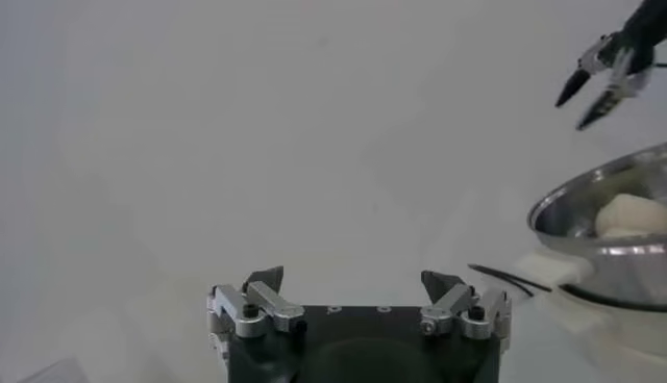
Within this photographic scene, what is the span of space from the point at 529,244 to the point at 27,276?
0.96 meters

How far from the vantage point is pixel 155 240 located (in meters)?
0.64

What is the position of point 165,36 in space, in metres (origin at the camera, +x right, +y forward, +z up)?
(-0.320, 0.641, 0.294)

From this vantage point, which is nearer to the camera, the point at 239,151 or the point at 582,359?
the point at 582,359

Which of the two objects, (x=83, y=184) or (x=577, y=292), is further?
(x=83, y=184)

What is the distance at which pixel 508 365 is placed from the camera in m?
0.54

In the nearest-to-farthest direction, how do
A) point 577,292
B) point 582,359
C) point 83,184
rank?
point 577,292 → point 582,359 → point 83,184

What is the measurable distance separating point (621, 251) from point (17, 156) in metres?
0.92

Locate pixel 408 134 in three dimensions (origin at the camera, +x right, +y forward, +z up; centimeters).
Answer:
(13.8, 65.1, 11.0)

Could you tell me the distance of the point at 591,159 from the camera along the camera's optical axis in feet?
2.20

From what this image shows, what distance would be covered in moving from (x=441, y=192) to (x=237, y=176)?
0.39 m

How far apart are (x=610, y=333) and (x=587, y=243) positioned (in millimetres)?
108

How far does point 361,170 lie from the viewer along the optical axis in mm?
649

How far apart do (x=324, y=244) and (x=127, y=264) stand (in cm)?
36.9

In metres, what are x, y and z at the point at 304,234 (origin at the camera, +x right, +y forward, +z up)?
(-0.057, 0.648, -0.079)

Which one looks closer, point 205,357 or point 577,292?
point 577,292

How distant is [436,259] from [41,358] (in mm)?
767

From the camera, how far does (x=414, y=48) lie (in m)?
0.65

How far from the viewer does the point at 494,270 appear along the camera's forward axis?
66.2cm

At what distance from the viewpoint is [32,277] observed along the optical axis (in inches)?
24.95

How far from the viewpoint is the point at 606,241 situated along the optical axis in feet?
1.06

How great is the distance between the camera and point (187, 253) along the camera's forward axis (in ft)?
2.10

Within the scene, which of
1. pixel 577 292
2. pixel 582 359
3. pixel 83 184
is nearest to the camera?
pixel 577 292
